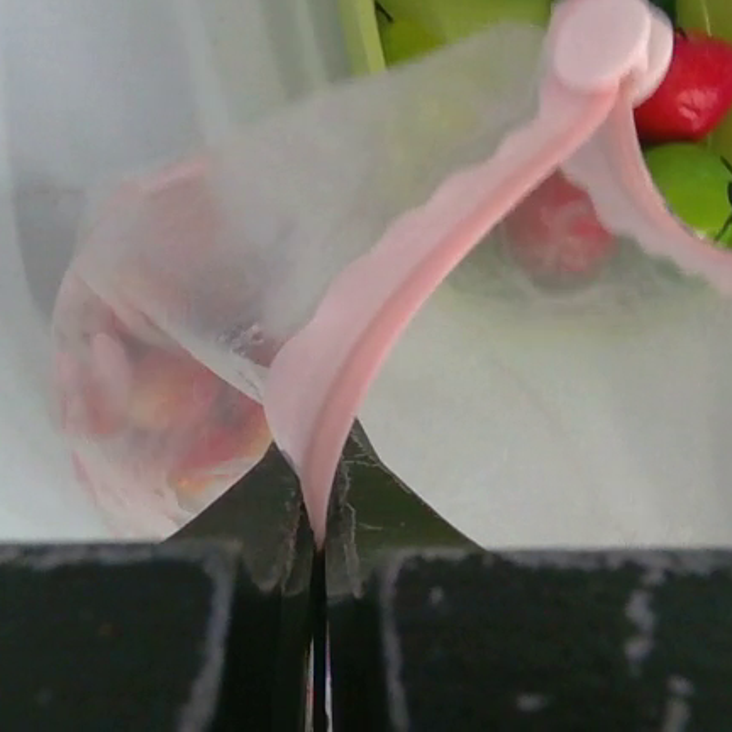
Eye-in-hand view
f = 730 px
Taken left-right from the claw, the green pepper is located 22 centimeters to the right.
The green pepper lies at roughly 44 centimeters from the camera.
